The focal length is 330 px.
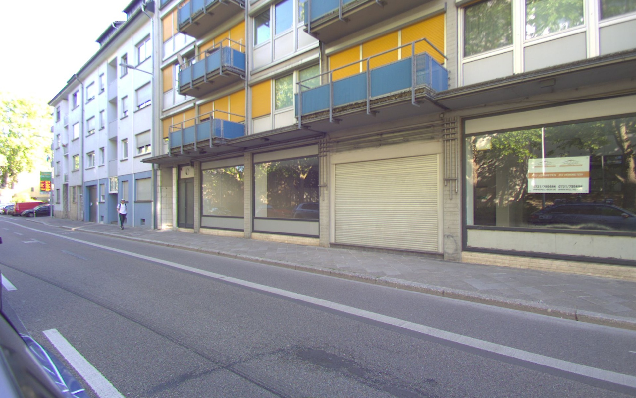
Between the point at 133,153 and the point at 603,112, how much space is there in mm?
22464

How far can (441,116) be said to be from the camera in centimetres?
812

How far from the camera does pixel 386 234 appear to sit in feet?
30.1

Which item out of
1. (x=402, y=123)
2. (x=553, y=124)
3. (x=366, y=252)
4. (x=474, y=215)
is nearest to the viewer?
(x=553, y=124)

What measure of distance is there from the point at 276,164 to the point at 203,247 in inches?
164

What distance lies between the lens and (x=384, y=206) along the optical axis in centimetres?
922

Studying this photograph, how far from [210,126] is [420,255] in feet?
28.4

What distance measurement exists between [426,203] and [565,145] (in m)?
6.98

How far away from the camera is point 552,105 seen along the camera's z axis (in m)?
6.66

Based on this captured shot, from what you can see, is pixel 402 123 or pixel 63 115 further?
pixel 63 115

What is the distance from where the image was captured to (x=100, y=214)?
2559 cm

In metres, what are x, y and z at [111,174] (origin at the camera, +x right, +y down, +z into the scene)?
(-14.68, -1.62, 24.12)

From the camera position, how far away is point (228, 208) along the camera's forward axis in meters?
16.9

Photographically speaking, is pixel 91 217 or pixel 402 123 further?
pixel 91 217

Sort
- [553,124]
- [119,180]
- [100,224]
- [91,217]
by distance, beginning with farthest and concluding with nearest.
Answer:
1. [91,217]
2. [100,224]
3. [119,180]
4. [553,124]

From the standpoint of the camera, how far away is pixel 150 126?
1927 centimetres

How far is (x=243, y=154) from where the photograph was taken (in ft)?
44.3

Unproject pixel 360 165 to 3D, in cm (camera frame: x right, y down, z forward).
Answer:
(141, -95, 979)

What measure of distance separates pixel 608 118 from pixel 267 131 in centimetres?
971

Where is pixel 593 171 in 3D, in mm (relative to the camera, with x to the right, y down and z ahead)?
(5339, -490, 6290)

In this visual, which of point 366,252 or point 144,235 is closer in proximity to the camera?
point 366,252

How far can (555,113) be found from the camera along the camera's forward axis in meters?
6.66

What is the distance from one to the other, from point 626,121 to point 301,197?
1614 cm
